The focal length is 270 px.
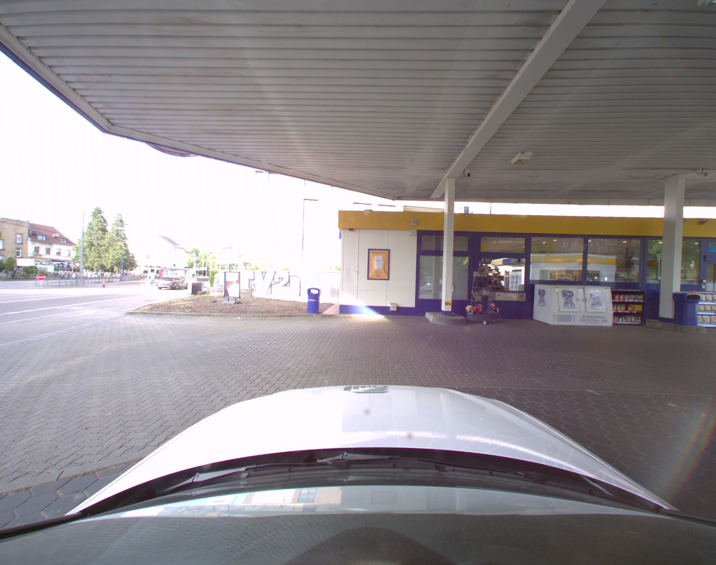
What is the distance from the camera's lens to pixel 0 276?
112 feet

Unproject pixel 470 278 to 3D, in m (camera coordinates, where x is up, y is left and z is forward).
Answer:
(0.13, -3.84, 9.20)

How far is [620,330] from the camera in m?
7.58

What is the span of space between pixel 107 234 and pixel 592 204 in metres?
85.9

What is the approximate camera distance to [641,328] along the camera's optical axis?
7821mm

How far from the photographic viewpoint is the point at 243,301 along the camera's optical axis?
1471 centimetres

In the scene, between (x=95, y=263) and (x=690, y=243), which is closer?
(x=690, y=243)

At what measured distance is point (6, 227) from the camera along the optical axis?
194 feet

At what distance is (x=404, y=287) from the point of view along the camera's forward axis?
30.5 feet

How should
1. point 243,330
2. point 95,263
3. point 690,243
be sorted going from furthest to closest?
point 95,263, point 690,243, point 243,330

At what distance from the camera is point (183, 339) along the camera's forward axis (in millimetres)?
6788

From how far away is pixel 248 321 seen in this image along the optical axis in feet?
29.5

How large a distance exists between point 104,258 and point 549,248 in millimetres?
83291

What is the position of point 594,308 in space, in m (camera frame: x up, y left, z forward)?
(-0.76, -7.15, 8.08)

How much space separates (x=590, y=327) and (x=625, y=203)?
6.16 meters

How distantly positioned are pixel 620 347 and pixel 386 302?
5968mm

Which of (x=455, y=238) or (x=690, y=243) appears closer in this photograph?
(x=455, y=238)

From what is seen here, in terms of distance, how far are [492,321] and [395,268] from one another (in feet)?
11.4

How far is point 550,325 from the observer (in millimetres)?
8080

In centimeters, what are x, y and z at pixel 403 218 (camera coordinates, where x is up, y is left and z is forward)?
(214, -155, 921)

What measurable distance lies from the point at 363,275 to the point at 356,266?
0.40 metres

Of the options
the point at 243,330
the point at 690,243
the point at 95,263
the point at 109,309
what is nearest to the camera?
the point at 243,330

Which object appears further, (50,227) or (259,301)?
(50,227)
